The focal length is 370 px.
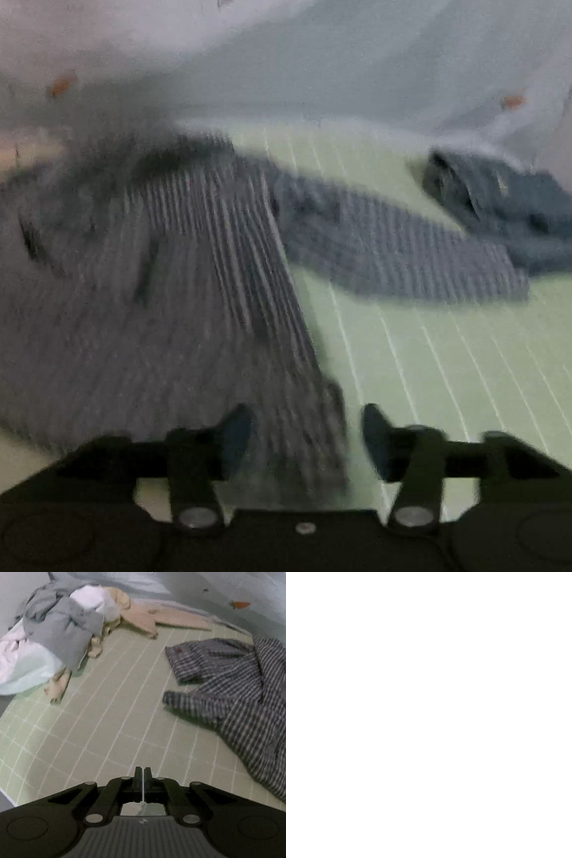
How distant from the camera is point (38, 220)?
0.936ft

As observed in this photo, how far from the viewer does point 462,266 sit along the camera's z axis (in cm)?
34.9

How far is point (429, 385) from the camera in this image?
25.0 cm

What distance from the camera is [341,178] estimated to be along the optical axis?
48.6cm

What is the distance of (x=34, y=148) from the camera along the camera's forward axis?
1.631 ft

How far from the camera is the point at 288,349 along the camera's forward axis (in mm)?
247

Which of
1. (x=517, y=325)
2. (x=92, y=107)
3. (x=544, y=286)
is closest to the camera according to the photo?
(x=517, y=325)

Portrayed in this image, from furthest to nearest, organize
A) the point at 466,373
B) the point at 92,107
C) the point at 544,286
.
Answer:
1. the point at 92,107
2. the point at 544,286
3. the point at 466,373

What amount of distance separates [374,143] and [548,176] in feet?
1.136

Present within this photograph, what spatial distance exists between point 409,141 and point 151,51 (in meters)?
0.484

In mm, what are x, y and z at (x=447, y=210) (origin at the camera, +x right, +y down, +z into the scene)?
(223, -110, 467)

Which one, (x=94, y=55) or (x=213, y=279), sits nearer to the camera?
(x=213, y=279)

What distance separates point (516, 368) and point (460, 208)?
25.4cm

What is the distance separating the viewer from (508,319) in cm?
31.9

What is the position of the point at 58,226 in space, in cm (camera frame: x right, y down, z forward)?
(-21.7, -6.0, 29.6)

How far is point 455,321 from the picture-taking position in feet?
1.003

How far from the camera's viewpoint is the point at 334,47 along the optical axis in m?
0.497

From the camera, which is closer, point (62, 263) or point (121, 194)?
point (62, 263)

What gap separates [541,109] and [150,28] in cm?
74.2

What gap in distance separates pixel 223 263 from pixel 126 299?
8.5 centimetres

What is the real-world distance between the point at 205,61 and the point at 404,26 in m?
0.327

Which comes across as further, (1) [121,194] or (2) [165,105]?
(2) [165,105]

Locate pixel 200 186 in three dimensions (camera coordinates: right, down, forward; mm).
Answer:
(-88, -102, 358)
